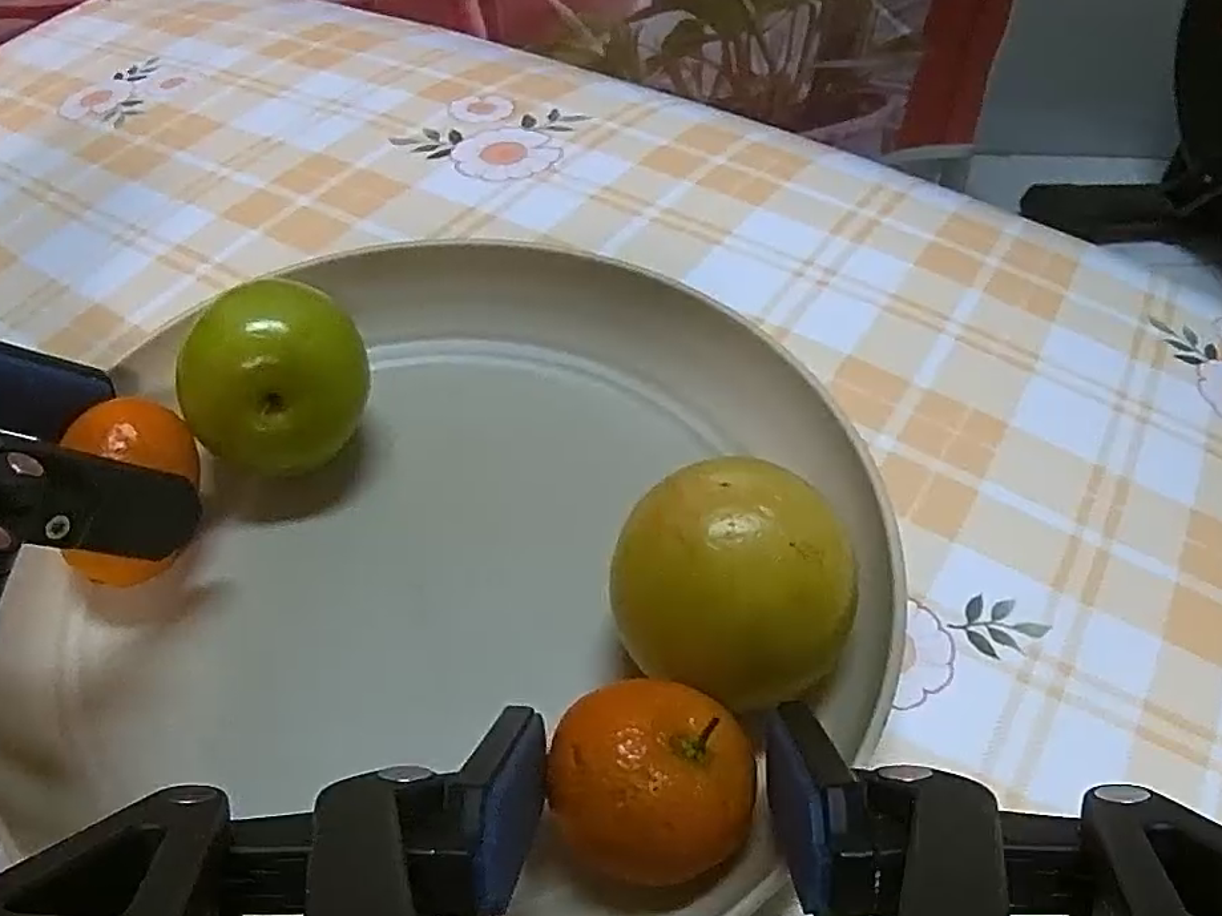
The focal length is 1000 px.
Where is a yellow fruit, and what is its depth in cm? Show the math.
Pixel: (732, 568)
Edges: (620, 533), (849, 625)
Size in pixels = sqrt((849 - 620)^2 + (625 - 533)^2) = 247 px
Real size ≈ 4.5 cm
Depth = focal length * real size / size in pixels = 1000 * 4.5 / 247 = 18.2 cm
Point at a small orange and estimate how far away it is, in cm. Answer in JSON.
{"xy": [650, 778], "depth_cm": 13.5}
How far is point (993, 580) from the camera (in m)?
0.222
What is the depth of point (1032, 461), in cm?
24.9
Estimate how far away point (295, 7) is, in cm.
44.9
